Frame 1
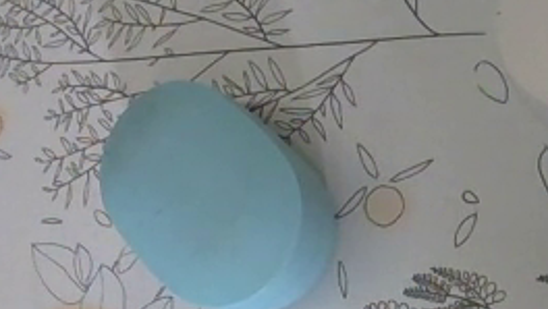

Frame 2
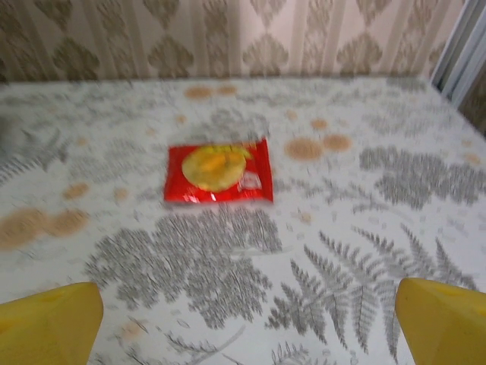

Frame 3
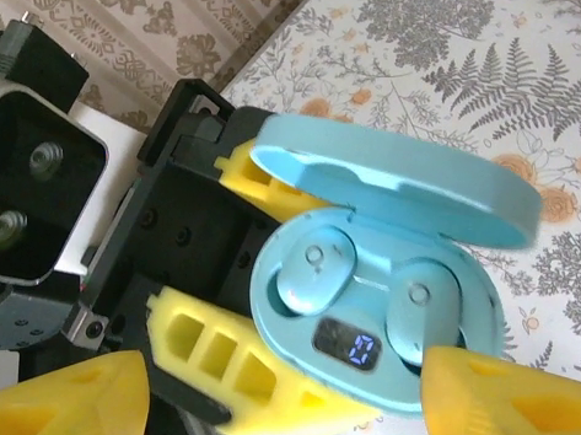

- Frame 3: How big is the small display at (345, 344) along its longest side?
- around 0.6 inches
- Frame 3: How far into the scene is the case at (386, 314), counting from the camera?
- Depth: 3.9 inches.
